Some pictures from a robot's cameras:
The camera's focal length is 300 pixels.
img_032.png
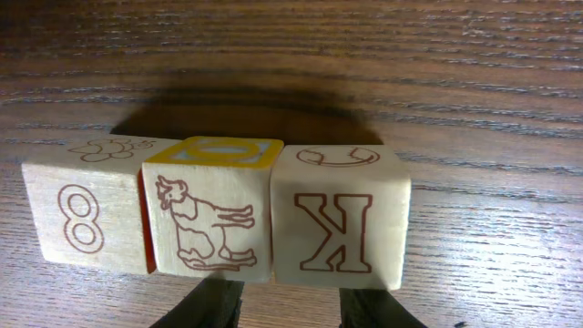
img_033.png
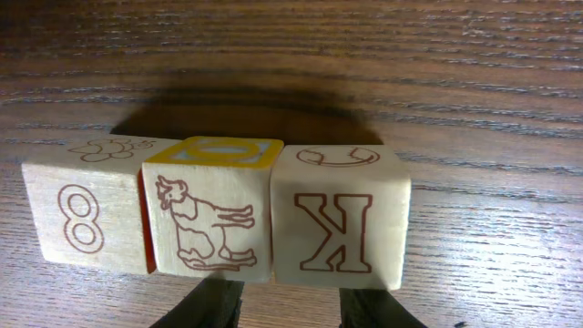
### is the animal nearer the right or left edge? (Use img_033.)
Left

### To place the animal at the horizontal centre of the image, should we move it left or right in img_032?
Right

